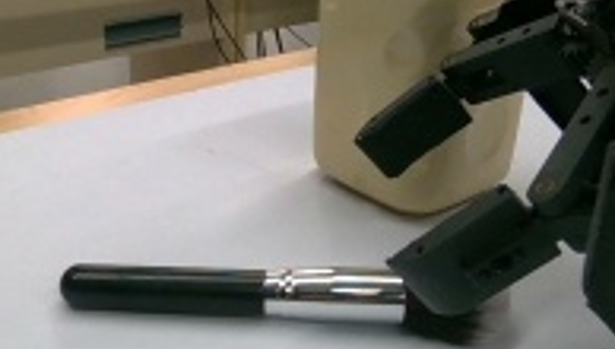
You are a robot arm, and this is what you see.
1. Tell me how far into the scene point (x=496, y=179) sits, measured from the camera.
14.4 inches
2. Tell me how far into the scene point (x=26, y=223) sits, measured from the camera.
12.4 inches
3. Tell me how far into the scene point (x=11, y=141) sits, measured from the camera.
15.8 inches
4. Tell me how far into the scene point (x=122, y=103) sits, measured from the camera.
20.5 inches
